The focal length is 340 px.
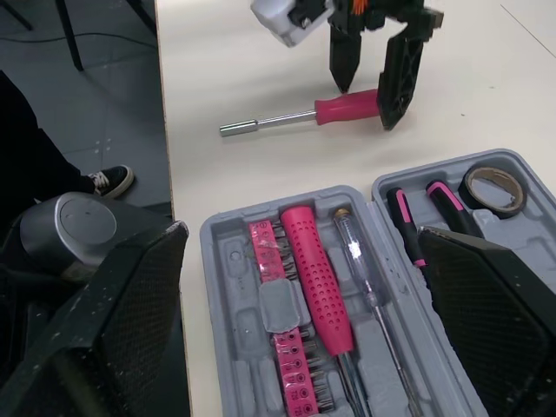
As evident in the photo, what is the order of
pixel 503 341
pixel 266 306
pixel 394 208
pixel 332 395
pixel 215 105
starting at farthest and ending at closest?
pixel 215 105, pixel 394 208, pixel 266 306, pixel 332 395, pixel 503 341

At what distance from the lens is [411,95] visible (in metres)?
0.26

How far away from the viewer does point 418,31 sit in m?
0.22

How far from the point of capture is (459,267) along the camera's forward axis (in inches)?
3.13

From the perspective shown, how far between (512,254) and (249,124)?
268mm

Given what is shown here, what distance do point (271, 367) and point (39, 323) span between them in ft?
0.61

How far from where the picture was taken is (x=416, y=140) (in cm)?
29.5

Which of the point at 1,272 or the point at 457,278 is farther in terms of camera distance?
the point at 1,272

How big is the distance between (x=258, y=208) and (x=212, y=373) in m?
0.12

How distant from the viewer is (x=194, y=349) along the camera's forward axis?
8.71 inches

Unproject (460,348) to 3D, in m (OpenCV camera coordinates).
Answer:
(0.044, 0.033, 0.081)

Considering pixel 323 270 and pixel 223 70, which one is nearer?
pixel 323 270

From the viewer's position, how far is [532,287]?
6.3 centimetres

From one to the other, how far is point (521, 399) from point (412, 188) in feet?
0.69

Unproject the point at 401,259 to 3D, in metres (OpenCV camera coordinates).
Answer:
(0.081, 0.032, 0.221)

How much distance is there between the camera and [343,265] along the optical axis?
0.757ft

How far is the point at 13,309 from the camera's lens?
0.818 feet

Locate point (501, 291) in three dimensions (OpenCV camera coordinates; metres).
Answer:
(0.044, 0.016, 0.065)

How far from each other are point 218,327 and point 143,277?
0.15 m

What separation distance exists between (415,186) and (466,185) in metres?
0.04

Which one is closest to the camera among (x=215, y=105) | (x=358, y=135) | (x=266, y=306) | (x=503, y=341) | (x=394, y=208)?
(x=503, y=341)

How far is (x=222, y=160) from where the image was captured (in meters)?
0.30
